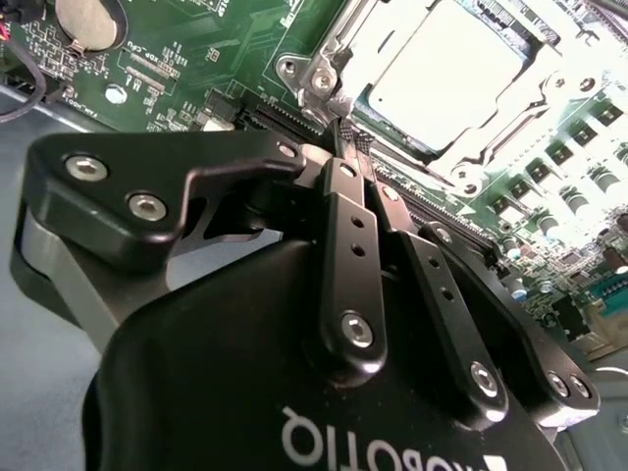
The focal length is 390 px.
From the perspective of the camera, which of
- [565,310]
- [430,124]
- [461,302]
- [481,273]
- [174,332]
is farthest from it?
[565,310]

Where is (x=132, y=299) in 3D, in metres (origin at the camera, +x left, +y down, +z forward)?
(0.033, 0.012, 0.071)

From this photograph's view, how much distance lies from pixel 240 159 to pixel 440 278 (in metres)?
0.06

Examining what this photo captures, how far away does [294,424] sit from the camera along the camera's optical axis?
0.06m

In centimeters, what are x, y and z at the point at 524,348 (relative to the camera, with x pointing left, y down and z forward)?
(-5.4, 2.9, 9.8)

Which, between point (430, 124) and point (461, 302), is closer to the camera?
point (461, 302)

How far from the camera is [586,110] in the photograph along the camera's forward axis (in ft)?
0.48

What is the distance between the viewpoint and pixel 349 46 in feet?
0.43

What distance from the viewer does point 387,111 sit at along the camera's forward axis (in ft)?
0.47

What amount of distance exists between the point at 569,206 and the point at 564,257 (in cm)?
3.7

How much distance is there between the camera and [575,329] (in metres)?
0.20

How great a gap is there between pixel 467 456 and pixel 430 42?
119 mm

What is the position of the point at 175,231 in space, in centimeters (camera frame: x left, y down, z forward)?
(2.6, -0.1, 7.5)

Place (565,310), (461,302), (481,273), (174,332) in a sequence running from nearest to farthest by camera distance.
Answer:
(174,332) < (461,302) < (481,273) < (565,310)

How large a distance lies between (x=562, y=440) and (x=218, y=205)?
7.40 inches

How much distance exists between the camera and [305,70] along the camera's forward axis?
0.14 metres

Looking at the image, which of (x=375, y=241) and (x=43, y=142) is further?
(x=375, y=241)

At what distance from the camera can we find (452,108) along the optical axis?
14.2 centimetres

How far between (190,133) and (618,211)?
0.621 feet

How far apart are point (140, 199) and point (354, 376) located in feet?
0.17

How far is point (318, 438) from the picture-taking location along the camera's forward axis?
2.32 inches

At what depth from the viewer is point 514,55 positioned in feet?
0.42

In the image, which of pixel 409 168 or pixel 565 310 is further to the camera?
pixel 565 310
